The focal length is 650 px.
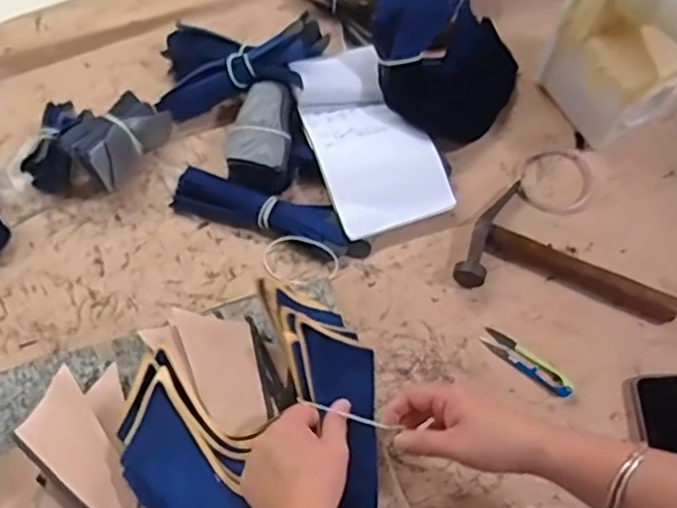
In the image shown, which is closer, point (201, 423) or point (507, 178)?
point (201, 423)

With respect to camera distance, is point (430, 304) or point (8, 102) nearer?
point (430, 304)

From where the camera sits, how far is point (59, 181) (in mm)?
746

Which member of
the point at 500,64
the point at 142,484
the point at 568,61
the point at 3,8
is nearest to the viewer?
the point at 142,484

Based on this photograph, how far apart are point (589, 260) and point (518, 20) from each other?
1.064ft

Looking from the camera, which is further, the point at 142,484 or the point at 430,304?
the point at 430,304

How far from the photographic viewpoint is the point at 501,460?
1.546 ft

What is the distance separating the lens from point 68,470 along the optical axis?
544mm

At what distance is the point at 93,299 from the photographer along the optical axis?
0.702 metres

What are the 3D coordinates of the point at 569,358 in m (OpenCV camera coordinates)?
(0.233, 0.106, 0.640)

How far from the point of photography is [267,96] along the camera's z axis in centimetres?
74.2

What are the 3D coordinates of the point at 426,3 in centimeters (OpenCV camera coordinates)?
(9.5, -26.4, 71.1)

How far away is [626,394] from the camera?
620mm

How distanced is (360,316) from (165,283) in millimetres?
215

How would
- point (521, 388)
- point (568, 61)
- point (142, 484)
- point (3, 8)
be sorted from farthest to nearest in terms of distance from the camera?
point (3, 8), point (568, 61), point (521, 388), point (142, 484)

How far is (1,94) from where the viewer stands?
0.825 meters

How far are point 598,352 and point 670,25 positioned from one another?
321 millimetres

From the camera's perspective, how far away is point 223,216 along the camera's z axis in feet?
2.405

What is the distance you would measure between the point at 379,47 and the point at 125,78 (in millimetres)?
325

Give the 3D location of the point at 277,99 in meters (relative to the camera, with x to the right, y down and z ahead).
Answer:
(-0.067, -0.170, 0.743)

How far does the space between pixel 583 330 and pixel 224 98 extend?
481 mm

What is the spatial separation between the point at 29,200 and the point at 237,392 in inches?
14.21

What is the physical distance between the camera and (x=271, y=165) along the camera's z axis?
694mm
